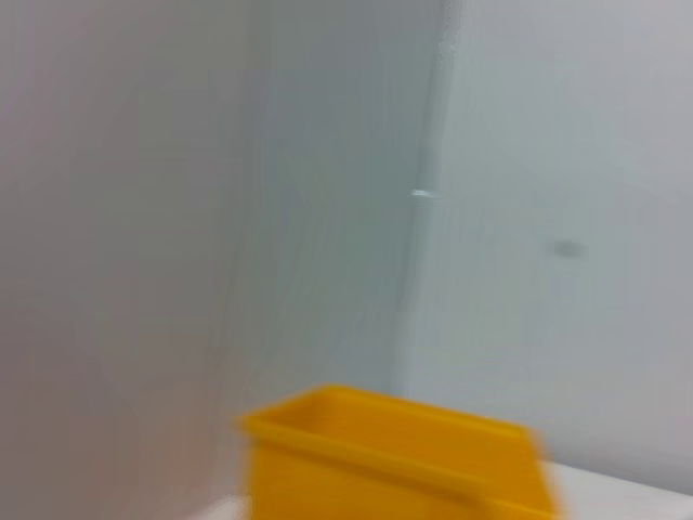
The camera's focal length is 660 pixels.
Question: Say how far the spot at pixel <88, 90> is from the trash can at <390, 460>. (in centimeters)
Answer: About 31.1 centimetres

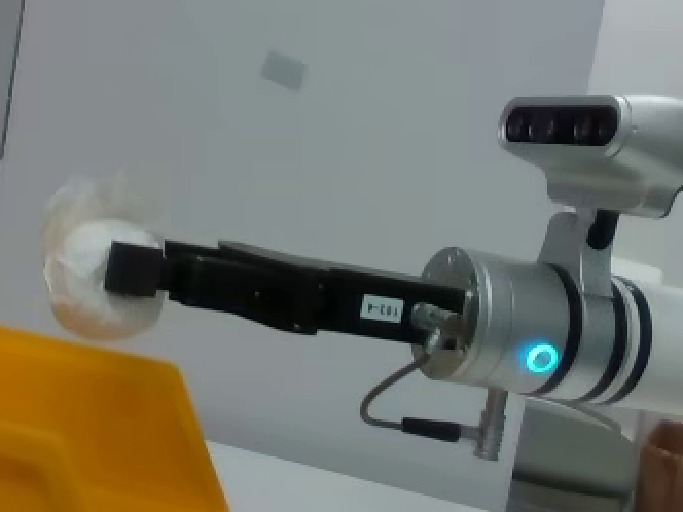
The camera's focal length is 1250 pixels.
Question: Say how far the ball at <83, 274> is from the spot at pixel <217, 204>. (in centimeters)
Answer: About 38.3 centimetres

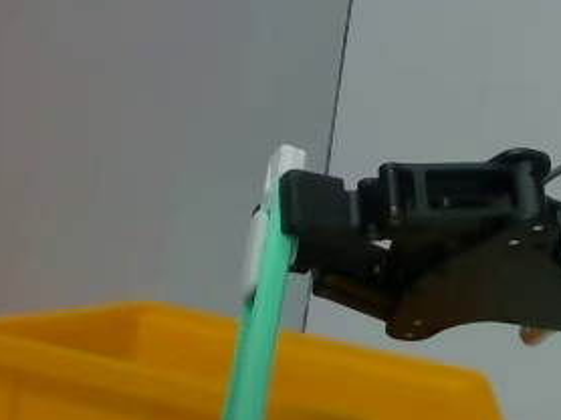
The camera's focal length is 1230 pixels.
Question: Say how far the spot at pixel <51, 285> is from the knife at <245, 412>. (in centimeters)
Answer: About 35.9 centimetres

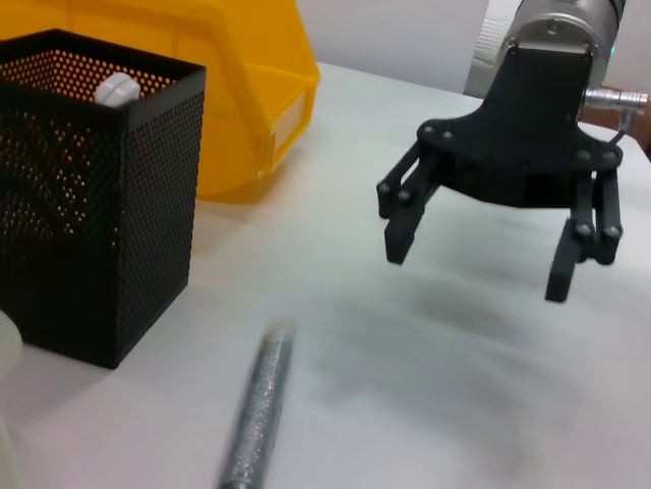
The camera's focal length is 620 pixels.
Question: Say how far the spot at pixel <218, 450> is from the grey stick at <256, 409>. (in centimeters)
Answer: About 2.0 centimetres

